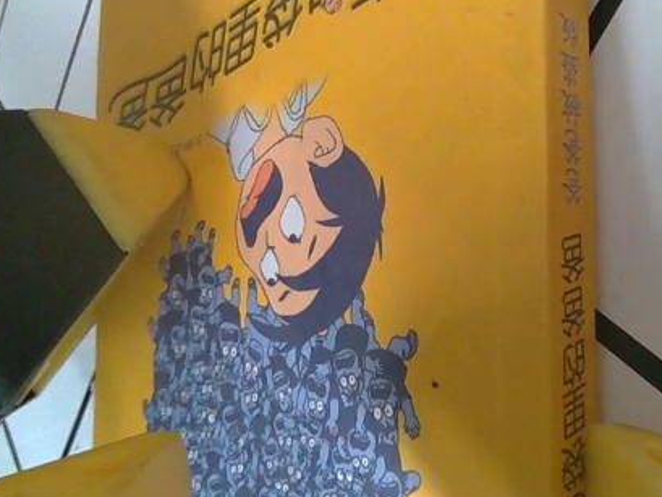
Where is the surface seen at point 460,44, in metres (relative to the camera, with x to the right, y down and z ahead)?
(0.021, -0.033, 0.102)

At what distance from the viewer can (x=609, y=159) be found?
0.324 feet

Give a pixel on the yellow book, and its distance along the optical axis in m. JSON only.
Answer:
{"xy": [384, 75], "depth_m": 0.114}

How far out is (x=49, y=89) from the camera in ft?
0.898

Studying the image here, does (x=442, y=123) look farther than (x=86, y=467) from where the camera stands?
Yes

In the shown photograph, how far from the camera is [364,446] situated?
114 mm

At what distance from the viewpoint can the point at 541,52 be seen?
0.303 feet

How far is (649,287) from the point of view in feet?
0.307

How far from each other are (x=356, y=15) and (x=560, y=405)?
3.08 inches

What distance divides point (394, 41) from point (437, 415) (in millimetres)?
65

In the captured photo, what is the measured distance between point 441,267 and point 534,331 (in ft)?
0.062

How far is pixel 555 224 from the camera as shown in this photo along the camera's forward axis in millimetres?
92

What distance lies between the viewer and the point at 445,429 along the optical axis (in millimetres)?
102

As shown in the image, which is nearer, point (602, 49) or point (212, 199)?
point (602, 49)

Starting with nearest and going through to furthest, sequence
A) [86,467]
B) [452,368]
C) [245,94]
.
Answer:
[86,467] → [452,368] → [245,94]

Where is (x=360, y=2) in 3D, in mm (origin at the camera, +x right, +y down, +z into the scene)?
(6, -47, 119)

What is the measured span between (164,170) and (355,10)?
2.36 inches

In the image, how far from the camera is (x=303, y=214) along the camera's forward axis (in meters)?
0.128
